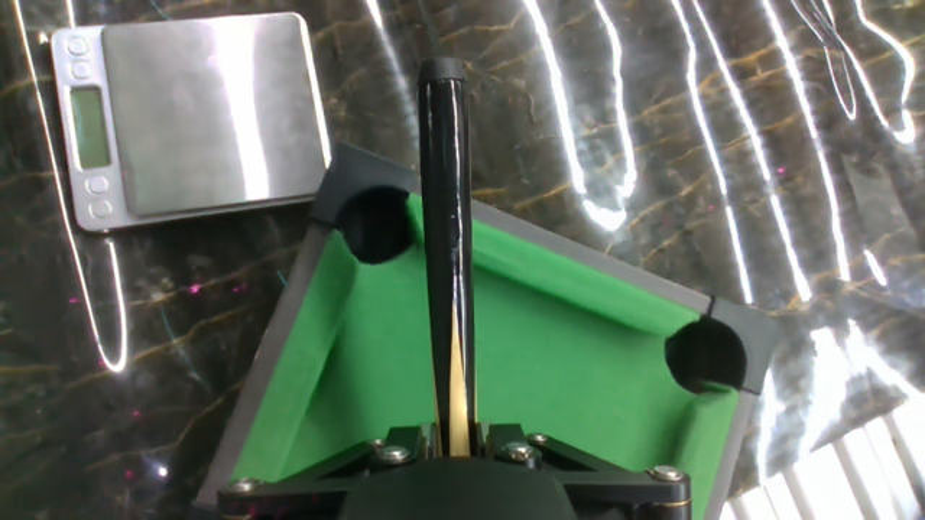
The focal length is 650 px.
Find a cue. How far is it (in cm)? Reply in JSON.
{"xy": [441, 88], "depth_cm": 15.2}
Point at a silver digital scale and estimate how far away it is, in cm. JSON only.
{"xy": [191, 96], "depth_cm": 33.8}
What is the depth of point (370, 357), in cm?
30.0
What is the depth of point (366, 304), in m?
0.302
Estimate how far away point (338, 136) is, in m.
0.365
